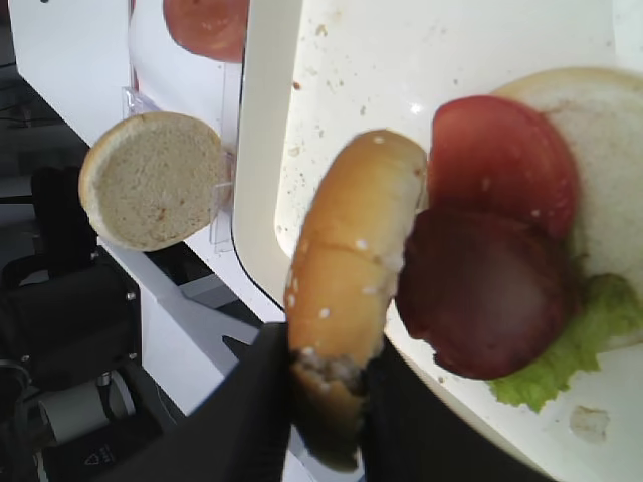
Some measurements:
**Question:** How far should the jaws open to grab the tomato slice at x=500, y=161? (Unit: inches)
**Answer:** 1.8 in

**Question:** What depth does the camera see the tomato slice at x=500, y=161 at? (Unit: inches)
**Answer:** 5.9 in

